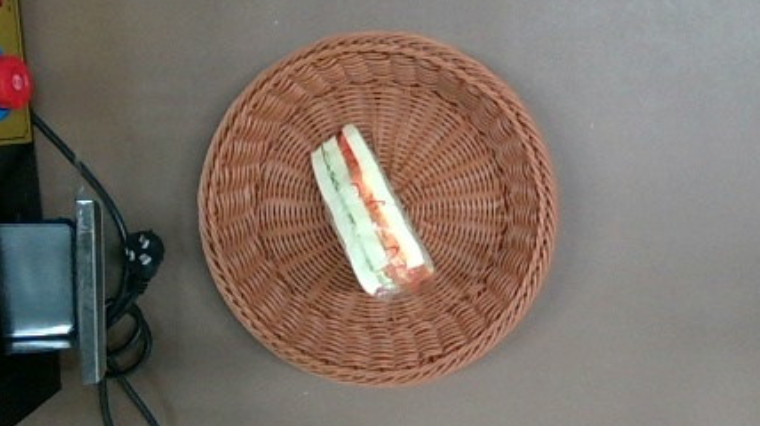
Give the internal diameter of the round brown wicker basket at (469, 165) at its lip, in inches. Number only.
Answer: 10.8
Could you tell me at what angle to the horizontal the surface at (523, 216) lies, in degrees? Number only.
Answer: 51
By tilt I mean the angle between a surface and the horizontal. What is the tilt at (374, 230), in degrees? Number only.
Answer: 42
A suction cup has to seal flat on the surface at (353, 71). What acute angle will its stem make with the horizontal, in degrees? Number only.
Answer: 45
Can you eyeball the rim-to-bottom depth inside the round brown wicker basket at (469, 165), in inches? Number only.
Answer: 1.5
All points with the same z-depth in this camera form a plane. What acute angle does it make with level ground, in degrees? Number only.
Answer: 9
